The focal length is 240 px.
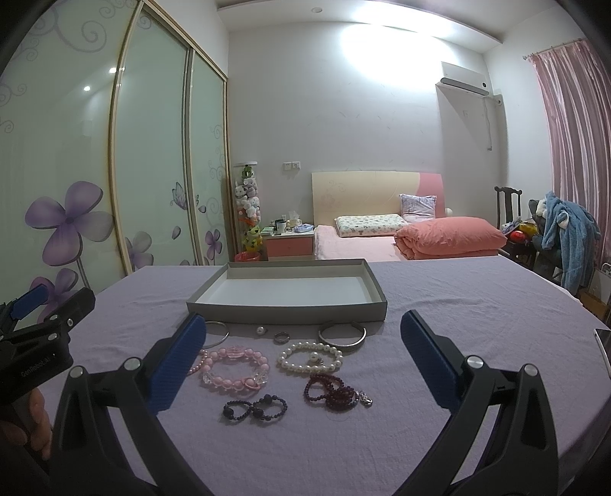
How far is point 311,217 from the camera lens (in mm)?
2422

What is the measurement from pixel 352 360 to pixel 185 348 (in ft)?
0.749

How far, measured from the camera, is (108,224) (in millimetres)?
751

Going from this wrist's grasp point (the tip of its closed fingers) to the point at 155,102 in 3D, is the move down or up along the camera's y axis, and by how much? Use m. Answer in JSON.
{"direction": "up", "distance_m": 0.934}

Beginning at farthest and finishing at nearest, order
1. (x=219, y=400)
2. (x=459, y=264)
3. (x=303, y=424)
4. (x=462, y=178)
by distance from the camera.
(x=462, y=178), (x=459, y=264), (x=219, y=400), (x=303, y=424)

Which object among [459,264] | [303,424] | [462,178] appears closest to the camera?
[303,424]

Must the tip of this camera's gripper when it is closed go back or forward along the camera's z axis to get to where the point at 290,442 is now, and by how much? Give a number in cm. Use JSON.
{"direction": "forward", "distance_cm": 2.7}

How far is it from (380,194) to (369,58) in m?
1.604

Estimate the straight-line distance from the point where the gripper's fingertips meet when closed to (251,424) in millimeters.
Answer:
149

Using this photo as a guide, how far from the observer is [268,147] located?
2.250 meters

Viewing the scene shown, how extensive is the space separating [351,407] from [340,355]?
7.9 centimetres

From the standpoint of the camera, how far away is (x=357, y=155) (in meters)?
2.232

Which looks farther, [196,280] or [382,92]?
[382,92]

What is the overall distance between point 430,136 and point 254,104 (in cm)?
194.6

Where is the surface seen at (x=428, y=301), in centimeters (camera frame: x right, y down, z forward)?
(22.1, 9.4, 37.2)

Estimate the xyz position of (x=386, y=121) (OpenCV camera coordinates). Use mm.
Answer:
(867, -1346, 2111)

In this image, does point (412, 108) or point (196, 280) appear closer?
point (196, 280)

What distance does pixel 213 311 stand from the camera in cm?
34.4

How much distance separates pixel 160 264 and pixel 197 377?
1222 mm

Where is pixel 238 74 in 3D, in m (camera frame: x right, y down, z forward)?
(-0.745, -1.959, 2.017)

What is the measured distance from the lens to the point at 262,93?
2.088 meters

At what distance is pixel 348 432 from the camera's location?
0.162m

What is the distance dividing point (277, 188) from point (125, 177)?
162.7cm

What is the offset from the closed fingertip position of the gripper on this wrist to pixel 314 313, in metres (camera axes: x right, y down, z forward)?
(0.014, 0.058, 0.203)

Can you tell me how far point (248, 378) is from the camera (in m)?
0.228

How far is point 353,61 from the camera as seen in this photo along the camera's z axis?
6.331 feet

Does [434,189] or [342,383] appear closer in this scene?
[342,383]
